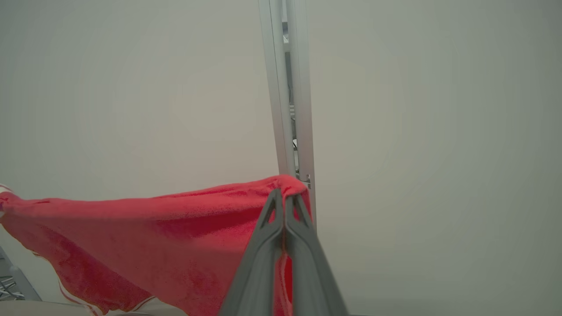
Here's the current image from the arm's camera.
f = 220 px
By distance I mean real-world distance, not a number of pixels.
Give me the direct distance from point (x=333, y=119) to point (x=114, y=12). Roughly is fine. around 451 mm
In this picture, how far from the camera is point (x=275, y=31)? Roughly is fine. around 382 mm
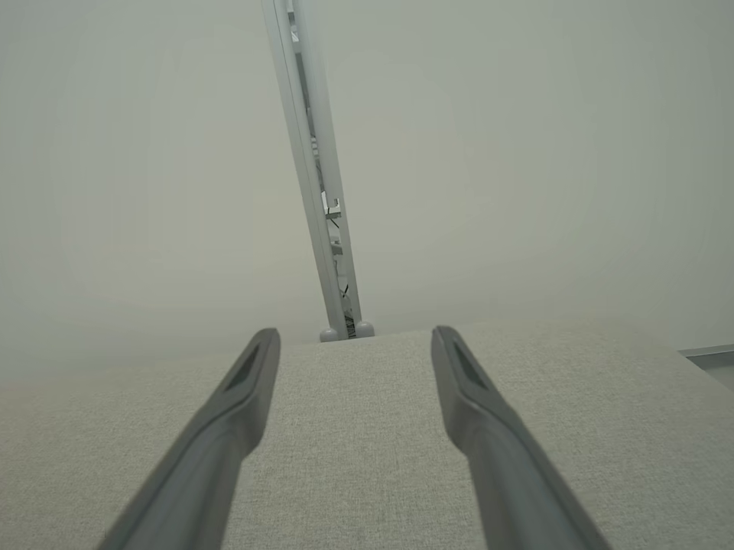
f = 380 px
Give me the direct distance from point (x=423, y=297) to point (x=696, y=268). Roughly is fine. around 536 mm
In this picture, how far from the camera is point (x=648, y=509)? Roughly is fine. around 230 mm
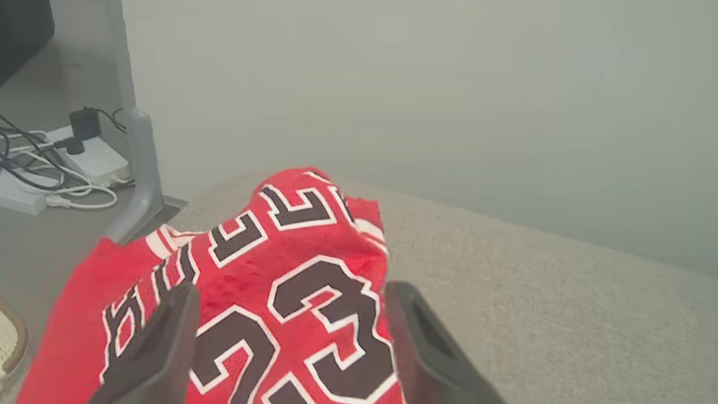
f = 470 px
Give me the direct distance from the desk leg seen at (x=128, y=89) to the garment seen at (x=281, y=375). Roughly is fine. around 680 mm
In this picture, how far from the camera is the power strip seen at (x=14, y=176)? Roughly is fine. around 850 mm
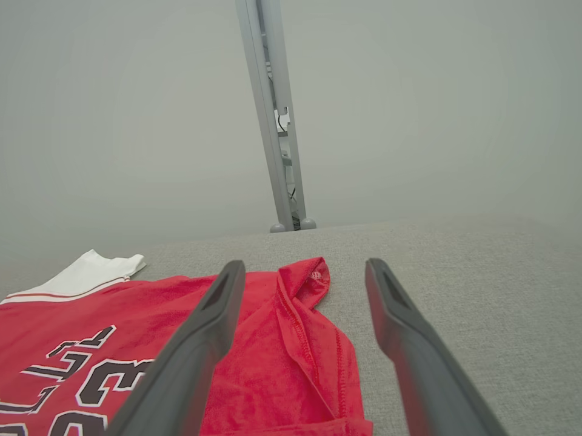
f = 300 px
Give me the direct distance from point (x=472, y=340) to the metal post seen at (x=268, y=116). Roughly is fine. around 559 mm
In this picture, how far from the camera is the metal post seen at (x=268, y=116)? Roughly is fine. around 648 mm
